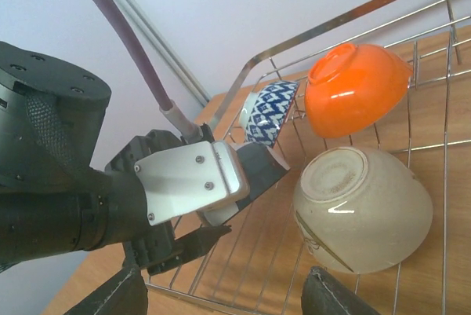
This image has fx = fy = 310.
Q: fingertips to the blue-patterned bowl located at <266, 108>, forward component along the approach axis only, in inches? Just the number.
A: 11.5
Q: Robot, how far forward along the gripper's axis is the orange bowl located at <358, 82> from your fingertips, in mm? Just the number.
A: 220
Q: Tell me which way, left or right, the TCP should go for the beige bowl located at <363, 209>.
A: right
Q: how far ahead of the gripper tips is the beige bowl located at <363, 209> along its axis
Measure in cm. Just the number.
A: 11.8
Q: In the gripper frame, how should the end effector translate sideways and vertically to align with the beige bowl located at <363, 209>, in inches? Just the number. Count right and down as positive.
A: [3.9, 1.9]
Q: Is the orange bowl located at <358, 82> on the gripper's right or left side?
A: right
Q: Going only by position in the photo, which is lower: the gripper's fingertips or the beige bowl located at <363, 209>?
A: the gripper's fingertips
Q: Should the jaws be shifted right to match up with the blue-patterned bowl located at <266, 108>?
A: yes
